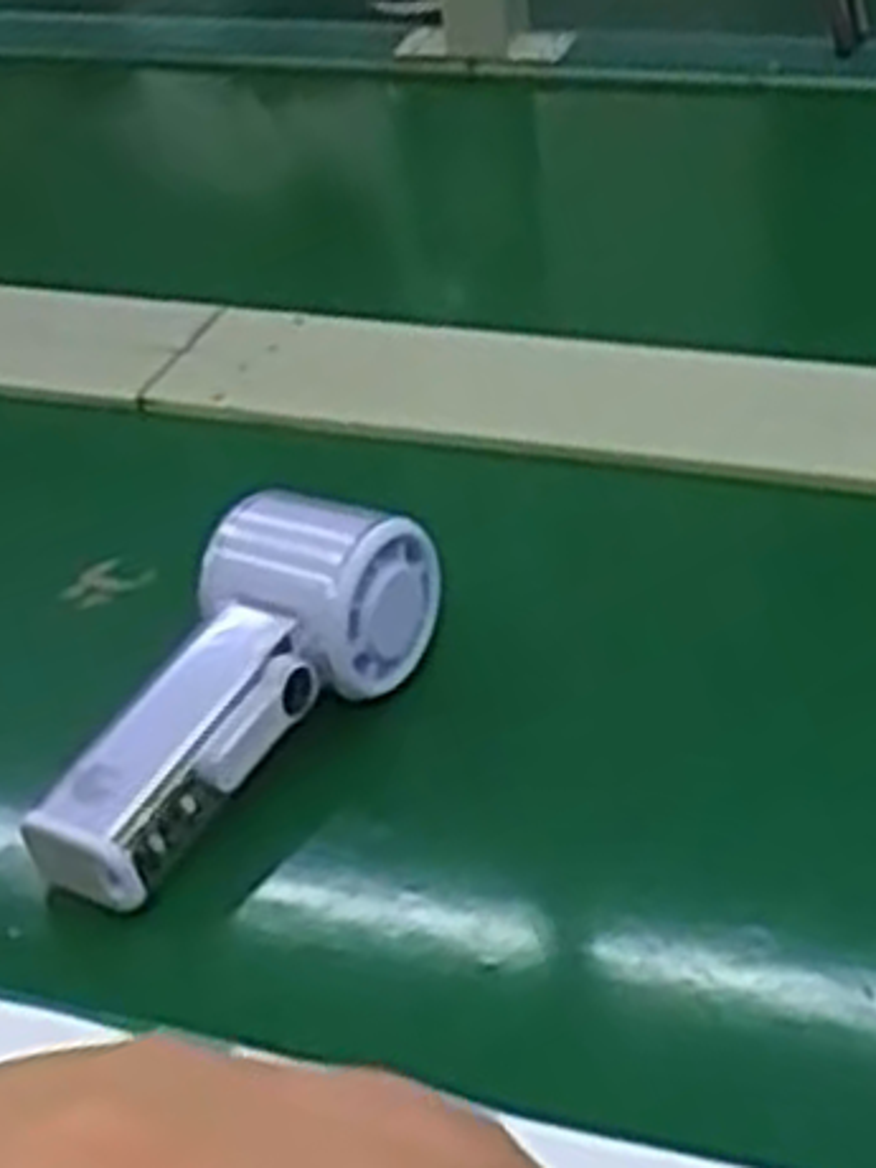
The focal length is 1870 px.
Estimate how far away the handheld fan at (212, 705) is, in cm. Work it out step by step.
Edges: (375, 510), (109, 911)
Real size: about 14.8 cm
Size in pixels = sqrt((375 - 109)^2 + (911 - 510)^2) = 481 px
Distance = focal length * real size / size in pixels = 1870 * 14.8 / 481 = 57.5 cm
